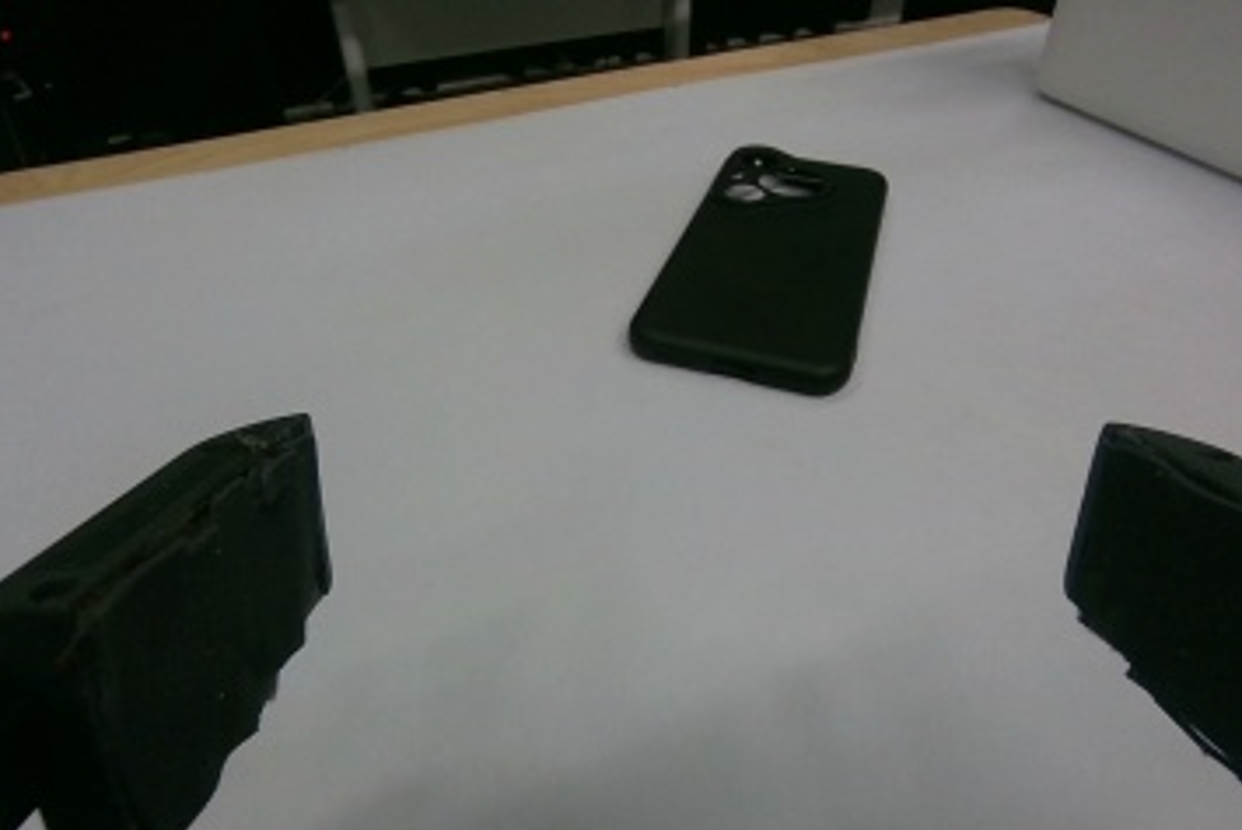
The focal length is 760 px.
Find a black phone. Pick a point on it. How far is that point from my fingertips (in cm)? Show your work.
Where the fingertips would meet: pixel (694, 434), depth: about 11.2 cm
Black phone: pixel (760, 267), depth: about 29.2 cm
Ahead = object depth - fingertip depth = 29.2 - 11.2 = 18.0 cm
Right of the fingertips: about 4.2 cm
Down from the fingertips: about -6.1 cm
Straight-line distance = sqrt(ahead^2 + right^2 + down^2) = sqrt(18.0^2 + 4.2^2 + (-6.1)^2) = 19.5 cm
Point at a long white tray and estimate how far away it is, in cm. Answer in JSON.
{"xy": [1215, 85], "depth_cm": 36.1}
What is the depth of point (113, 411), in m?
0.245
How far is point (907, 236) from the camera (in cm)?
33.0
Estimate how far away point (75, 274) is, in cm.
30.6
